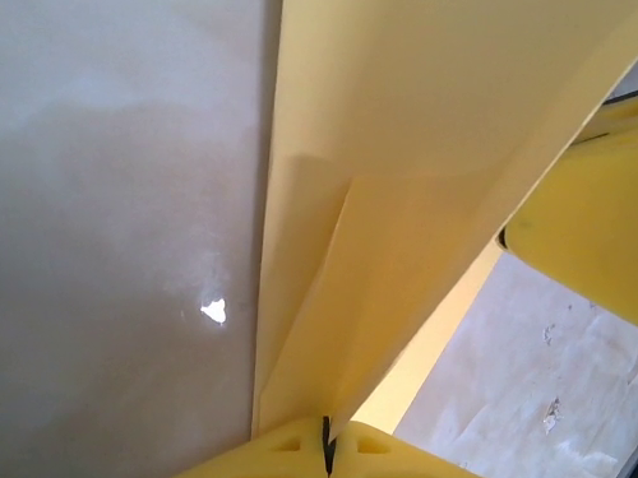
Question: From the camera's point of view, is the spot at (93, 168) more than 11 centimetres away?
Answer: Nope.

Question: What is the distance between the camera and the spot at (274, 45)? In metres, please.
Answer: 0.076 metres.

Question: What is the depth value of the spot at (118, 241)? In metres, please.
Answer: 0.065 metres.

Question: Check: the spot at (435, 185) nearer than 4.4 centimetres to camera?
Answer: Nope.

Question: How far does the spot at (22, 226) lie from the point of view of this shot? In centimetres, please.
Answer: 5.8 centimetres.

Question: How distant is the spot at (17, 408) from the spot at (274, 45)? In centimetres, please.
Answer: 6.0 centimetres.

